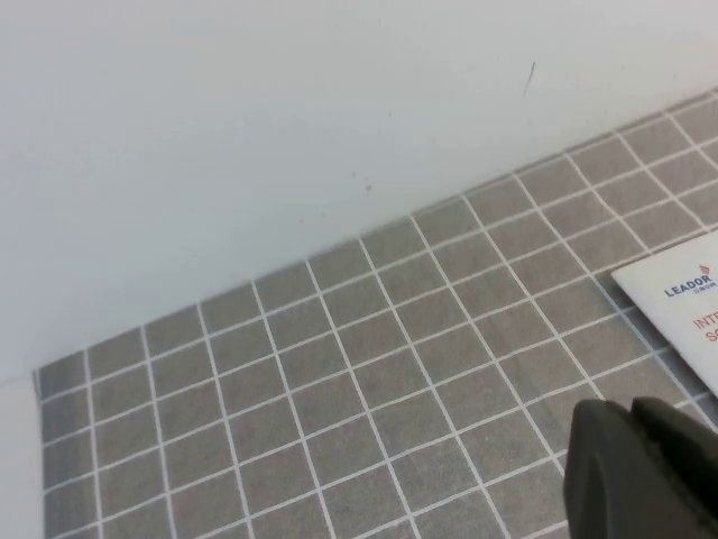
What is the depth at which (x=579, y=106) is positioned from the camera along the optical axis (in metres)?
0.608

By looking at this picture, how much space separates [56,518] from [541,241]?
0.431m

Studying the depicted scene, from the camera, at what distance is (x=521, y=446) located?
17.92 inches

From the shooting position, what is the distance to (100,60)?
16.58 inches

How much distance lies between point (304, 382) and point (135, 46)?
0.870ft

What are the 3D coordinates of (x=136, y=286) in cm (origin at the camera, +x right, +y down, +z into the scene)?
(-18.2, 0.7, 56.9)

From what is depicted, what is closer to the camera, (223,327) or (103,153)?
(103,153)

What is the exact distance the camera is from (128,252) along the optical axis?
54.0 cm

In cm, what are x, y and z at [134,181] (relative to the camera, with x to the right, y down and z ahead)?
(-16.0, -7.1, 49.5)

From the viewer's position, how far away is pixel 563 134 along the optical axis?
62.5cm

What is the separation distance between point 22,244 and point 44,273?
33 mm

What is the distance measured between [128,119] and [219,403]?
22.1 cm

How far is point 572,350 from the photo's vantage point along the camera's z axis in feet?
1.631

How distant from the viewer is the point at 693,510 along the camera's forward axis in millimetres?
77

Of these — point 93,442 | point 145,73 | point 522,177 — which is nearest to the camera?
point 145,73

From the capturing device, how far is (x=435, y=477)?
452mm

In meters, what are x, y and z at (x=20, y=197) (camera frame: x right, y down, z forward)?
(-0.230, -0.056, 0.471)

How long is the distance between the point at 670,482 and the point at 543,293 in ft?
1.534

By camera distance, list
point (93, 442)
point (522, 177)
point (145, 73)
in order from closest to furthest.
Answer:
1. point (145, 73)
2. point (93, 442)
3. point (522, 177)

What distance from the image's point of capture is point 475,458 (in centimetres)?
45.5

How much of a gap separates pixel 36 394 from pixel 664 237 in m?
0.534

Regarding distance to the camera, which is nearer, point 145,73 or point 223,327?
point 145,73

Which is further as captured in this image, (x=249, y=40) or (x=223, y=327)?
(x=223, y=327)
